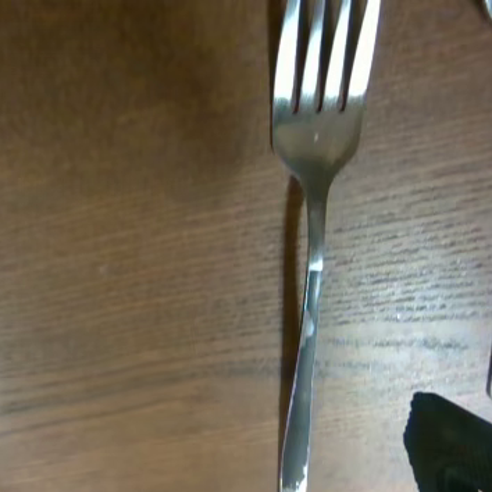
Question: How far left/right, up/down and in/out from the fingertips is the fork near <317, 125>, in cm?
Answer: right: 3.7; up: 5.0; forward: 5.7

